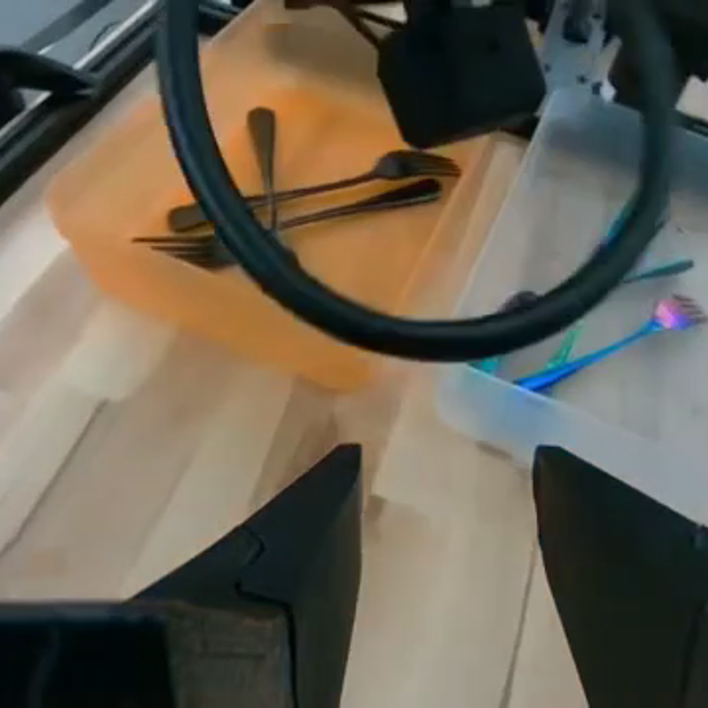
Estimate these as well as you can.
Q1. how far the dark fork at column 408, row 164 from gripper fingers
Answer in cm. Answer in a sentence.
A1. The dark fork at column 408, row 164 is 37.2cm away.

